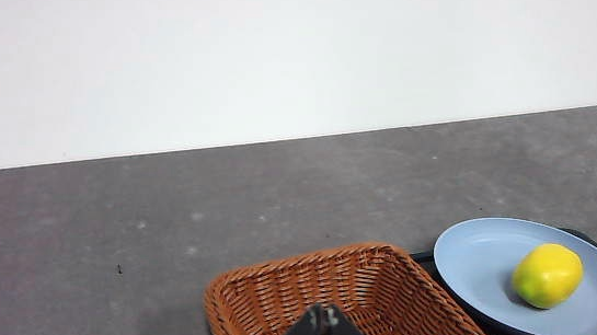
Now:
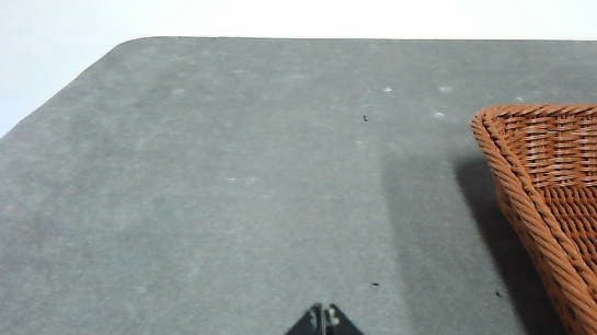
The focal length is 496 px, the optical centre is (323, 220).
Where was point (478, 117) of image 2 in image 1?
[209, 292]
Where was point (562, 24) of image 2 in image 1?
[295, 126]
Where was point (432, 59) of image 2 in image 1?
[184, 178]
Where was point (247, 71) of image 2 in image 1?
out of view
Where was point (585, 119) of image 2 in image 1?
[298, 270]
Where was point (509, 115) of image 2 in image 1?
[236, 281]
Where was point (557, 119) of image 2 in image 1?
[275, 275]
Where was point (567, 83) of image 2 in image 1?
[301, 192]
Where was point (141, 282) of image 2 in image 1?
out of view
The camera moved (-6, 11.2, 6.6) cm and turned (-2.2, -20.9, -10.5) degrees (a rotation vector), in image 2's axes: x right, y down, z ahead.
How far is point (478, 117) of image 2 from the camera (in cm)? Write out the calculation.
Match in image 1: (209, 292)
Lens distortion: small
With the camera's turn undone = (209, 292) rotated by (2.2, 20.9, 10.5) degrees = (382, 266)
Parallax in y = 266 - 117 = 149 px
Pixels from centre = 266 - 220 = 46 px
Depth = (focal length * move down - pixels from centre * move ahead) / parallax = (496 * 11.2 - 46 * 6.6) / 149 = (5555.2 - 303.6) / 149 = 5251.6 / 149 = 35.2 cm
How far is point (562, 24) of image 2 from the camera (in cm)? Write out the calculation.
Match in image 1: (295, 126)
Lens distortion: small
With the camera's turn undone = (295, 126) rotated by (2.2, 20.9, 10.5) degrees = (502, 114)
Parallax in y = 114 - 24 = 90 px
Pixels from centre = 114 - 220 = -106 px
Depth = (focal length * move down - pixels from centre * move ahead) / parallax = (496 * 11.2 - (-106) * 6.6) / 90 = (5555.2 - (-699.6)) / 90 = 6254.8 / 90 = 69.5 cm
